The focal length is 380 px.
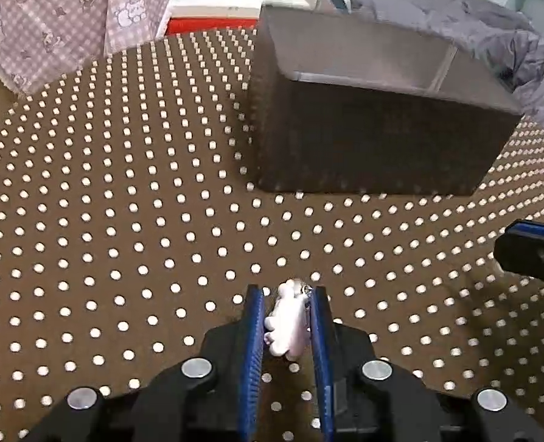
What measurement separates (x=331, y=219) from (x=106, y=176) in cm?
11.8

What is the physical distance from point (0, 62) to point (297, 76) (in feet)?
3.23

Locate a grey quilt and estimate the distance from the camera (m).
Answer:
[498,30], 0.974 m

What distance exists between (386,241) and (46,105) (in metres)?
0.23

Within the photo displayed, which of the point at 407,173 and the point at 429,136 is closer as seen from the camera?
the point at 429,136

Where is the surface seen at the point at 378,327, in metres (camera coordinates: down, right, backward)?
(0.045, 0.045, -0.151)

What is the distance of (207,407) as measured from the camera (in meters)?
0.07

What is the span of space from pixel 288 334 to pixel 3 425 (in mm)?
113

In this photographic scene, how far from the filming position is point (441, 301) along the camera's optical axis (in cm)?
16.4

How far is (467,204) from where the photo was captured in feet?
0.70

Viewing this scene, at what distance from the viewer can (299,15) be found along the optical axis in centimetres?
20.2

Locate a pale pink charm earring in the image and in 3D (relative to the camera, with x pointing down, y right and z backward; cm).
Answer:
(288,326), at (3.6, 0.6, -12.6)

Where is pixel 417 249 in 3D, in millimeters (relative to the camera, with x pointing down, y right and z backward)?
(15, 74, -182)

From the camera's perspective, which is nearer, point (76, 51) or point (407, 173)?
point (407, 173)

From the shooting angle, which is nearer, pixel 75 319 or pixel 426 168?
pixel 75 319

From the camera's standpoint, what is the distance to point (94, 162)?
7.26 inches

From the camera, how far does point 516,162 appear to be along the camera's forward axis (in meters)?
0.26

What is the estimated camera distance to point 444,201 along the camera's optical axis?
8.31 inches

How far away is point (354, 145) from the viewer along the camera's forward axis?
6.73 inches
